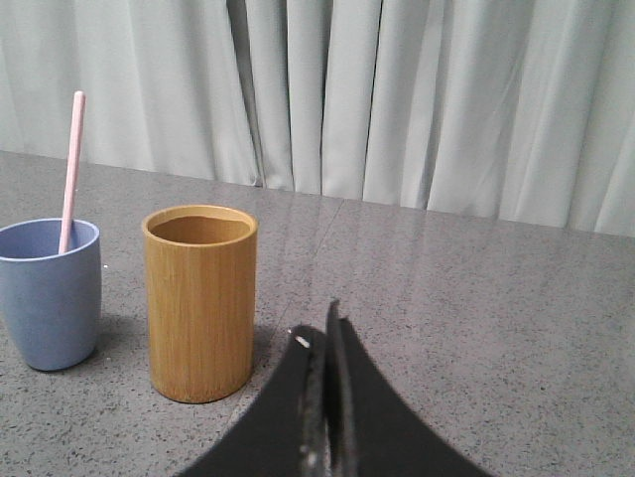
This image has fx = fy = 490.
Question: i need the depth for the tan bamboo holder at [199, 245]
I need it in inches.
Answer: About 12.7 inches.

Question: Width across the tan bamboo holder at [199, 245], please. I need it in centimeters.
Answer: About 7.6 centimeters.

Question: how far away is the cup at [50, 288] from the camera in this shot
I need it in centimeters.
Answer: About 35.5 centimeters.

